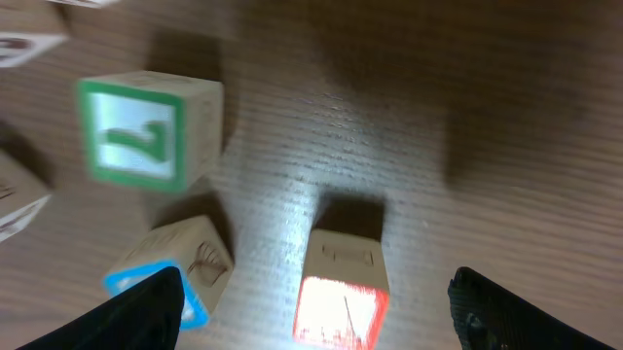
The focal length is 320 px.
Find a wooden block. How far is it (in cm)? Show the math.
Position in the image: (185, 246)
Endpoints: (138, 246), (224, 287)
Size in pixels = sqrt((224 - 138)**2 + (287 - 246)**2) = 95 px
Real size ~ 3.7 cm
Depth = focal length * real size / size in pixels = 320 * 3.7 / 95 = 12.5 cm
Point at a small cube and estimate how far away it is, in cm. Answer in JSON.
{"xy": [33, 32], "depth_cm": 9.7}
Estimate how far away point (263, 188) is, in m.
0.124
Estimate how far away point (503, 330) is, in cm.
7.0
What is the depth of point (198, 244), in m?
0.120
